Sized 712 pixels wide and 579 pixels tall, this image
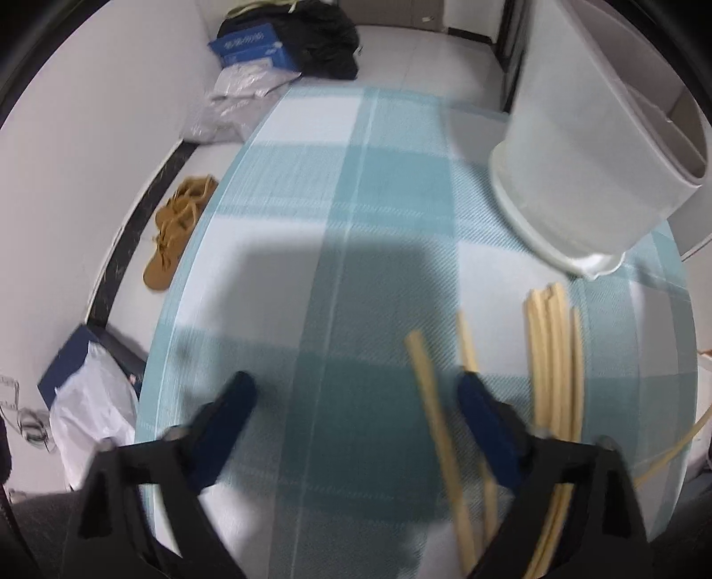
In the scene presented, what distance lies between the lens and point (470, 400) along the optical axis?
9.3 centimetres

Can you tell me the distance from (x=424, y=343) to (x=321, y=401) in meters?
0.054

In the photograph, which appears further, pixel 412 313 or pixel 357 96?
pixel 357 96

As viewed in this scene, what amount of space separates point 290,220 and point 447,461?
0.149 metres

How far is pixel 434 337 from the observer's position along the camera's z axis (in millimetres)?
124

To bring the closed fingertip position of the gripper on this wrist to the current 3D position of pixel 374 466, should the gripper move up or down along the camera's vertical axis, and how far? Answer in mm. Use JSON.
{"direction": "down", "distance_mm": 36}

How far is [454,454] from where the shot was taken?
105 mm

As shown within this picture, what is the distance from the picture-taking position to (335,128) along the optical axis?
177mm

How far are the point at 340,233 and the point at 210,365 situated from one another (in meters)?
0.097

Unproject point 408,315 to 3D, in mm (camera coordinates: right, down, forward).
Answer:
(25, 5, 128)

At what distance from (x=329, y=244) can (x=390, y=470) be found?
0.377 feet

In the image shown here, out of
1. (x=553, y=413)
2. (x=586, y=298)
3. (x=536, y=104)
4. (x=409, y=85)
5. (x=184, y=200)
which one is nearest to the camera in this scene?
(x=536, y=104)

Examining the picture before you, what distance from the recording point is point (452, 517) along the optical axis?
93 millimetres

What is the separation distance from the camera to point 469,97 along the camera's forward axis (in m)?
0.850

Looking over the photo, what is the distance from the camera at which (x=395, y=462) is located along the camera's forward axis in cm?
10.5

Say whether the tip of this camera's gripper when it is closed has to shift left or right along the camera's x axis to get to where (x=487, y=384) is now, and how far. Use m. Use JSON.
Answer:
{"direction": "right", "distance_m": 0.062}

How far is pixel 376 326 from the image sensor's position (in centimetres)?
12.7

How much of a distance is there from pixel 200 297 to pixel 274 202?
71mm

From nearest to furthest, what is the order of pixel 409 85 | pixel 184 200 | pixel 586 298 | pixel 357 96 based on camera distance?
1. pixel 586 298
2. pixel 357 96
3. pixel 184 200
4. pixel 409 85

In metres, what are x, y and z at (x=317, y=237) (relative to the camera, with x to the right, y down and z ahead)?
(-0.020, -0.036, 0.144)

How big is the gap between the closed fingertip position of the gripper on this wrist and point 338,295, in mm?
40

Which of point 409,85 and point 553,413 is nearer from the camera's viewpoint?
point 553,413

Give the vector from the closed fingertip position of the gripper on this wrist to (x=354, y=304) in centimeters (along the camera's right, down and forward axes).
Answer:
(0.0, -3.5, 0.0)

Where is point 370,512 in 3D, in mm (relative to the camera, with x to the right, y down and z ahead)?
(7, 93, 97)

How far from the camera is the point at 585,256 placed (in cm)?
11.4

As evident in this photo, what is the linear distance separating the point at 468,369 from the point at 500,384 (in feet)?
0.062
